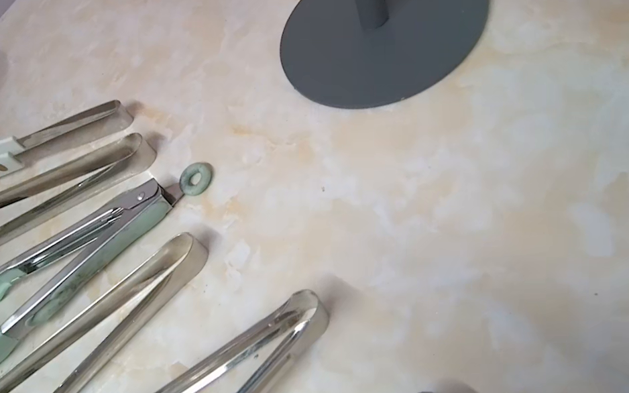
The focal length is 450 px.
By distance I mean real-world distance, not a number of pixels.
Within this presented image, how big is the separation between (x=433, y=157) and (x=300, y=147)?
3.26 inches

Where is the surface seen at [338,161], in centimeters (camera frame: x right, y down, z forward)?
(1.3, -2.0, 28.5)

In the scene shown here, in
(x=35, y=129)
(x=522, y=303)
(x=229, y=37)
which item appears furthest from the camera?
(x=35, y=129)

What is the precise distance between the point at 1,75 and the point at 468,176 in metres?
0.507

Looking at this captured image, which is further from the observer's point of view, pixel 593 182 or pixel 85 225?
pixel 85 225

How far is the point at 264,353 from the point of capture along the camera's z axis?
23.6 cm

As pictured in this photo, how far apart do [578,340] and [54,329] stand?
301 mm

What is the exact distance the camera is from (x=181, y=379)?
0.755 ft

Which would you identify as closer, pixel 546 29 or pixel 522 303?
pixel 522 303

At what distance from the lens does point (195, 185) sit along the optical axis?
1.013 feet

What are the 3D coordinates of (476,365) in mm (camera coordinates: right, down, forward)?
(70, 70, 210)

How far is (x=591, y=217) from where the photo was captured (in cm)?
22.8

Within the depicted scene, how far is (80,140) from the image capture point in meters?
0.372

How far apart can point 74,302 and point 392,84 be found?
0.254 metres

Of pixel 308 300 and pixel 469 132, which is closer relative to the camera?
pixel 308 300

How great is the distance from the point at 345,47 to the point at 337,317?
0.178 meters

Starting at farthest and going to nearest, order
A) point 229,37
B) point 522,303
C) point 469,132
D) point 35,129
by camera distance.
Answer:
point 35,129 > point 229,37 > point 469,132 > point 522,303

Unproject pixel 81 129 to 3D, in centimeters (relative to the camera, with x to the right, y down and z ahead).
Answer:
(-20.3, -5.5, 36.9)

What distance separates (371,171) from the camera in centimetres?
27.4

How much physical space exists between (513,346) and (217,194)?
0.618 ft

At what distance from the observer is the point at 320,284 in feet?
0.815

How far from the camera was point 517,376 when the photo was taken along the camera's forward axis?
204mm

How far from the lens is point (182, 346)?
25.4 centimetres
